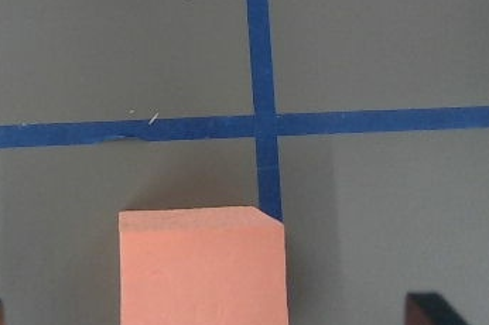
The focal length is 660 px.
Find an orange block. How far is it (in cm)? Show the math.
Location: (202, 270)
Opposite edges: (122, 310), (286, 309)
Size in pixels = √((286 − 122)² + (310 − 309)²) = 164 px
True size ≈ 5.6 cm
Depth = focal length × true size ÷ size in pixels = 660 × 5.6 ÷ 164 = 22.5 cm
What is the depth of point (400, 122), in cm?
29.2
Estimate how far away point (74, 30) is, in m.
0.289
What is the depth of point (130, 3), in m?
0.291
